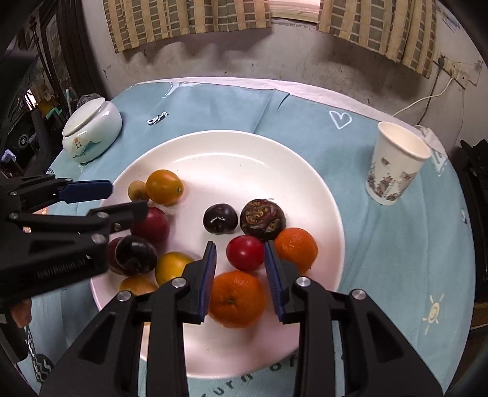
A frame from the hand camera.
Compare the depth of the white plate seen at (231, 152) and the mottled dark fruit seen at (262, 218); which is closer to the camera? The mottled dark fruit
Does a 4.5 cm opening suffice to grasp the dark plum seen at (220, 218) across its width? Yes
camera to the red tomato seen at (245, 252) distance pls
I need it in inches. 5.5 in
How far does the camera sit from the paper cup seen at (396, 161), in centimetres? 13.6 cm
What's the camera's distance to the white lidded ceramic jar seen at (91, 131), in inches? 8.9 in
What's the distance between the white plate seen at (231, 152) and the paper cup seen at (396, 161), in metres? 0.184 m
